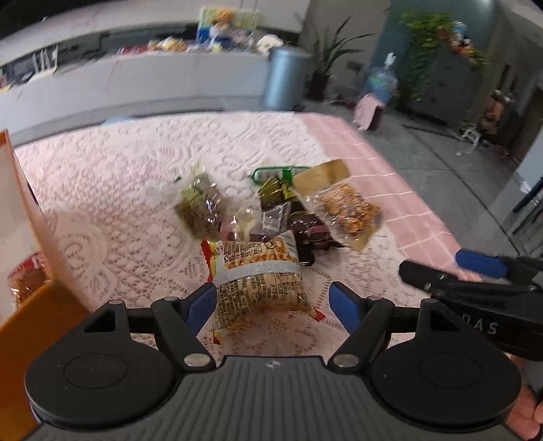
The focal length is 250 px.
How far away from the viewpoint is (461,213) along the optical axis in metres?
1.225

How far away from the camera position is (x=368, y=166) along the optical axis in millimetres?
409

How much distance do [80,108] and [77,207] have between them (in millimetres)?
1479

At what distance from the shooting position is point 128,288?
0.616 ft

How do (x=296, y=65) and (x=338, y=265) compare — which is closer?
(x=338, y=265)

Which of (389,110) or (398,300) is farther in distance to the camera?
(389,110)

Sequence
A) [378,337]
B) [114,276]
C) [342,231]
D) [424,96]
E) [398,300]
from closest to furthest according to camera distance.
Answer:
1. [378,337]
2. [114,276]
3. [398,300]
4. [342,231]
5. [424,96]

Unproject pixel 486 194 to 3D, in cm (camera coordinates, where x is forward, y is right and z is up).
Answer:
(157.4, 186.0, 28.4)

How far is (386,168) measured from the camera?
423 mm

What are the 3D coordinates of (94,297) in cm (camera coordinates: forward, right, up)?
(17.4, -15.2, -6.0)

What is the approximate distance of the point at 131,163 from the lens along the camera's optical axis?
0.964 feet

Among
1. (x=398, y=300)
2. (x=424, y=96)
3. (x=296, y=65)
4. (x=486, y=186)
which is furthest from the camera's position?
(x=424, y=96)

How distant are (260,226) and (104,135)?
0.325 m

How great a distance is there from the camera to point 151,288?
193mm

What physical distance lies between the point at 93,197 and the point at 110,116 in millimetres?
1297

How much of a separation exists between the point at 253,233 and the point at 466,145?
11.410ft

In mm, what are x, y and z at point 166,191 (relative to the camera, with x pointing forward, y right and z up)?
(271, -120, 42)

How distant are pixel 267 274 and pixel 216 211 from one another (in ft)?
0.288

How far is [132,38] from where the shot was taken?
1.135 metres

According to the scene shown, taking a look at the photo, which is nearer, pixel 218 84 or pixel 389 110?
pixel 218 84

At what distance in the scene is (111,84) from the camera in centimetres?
110.6

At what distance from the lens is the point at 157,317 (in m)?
0.081

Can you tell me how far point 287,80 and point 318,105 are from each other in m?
0.439
